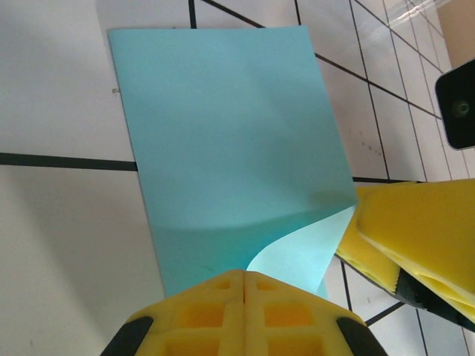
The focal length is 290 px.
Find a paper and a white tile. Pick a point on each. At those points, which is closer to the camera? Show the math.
Paper: at (240, 155), depth ≈ 15.3 cm
White tile: at (349, 93), depth ≈ 25.3 cm
Depths: 15.3 < 25.3
Answer: paper
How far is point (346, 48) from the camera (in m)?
0.271
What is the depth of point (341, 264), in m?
0.192
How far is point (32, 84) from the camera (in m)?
0.100
